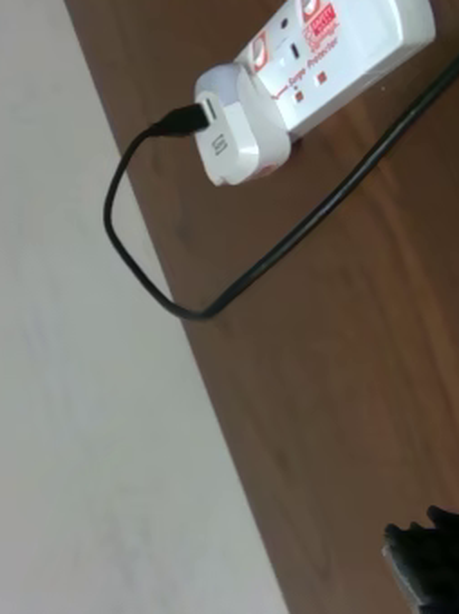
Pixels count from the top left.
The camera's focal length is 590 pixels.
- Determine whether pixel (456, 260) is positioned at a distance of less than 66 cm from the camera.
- Yes
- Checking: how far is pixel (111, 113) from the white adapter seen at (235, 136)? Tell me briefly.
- Just about 32.7 cm.
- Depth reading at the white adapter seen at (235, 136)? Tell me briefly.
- Roughly 33.6 cm from the viewpoint.
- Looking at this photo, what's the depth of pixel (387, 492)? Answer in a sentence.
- Pixel (387, 492) sits about 42.2 cm away.
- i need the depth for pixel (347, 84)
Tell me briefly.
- About 29.3 cm.
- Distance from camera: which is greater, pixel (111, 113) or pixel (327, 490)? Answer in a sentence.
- Pixel (111, 113) is the farther one.
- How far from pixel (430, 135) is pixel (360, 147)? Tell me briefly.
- Best guess: 5.2 cm.
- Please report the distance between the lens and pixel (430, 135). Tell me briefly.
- Estimated at 28.6 cm.
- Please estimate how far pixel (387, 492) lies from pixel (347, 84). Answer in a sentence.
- The distance is about 27.8 cm.
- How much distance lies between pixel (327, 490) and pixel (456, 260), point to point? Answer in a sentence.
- I'd say 25.7 cm.
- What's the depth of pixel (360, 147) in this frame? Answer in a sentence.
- Pixel (360, 147) sits about 33.1 cm away.
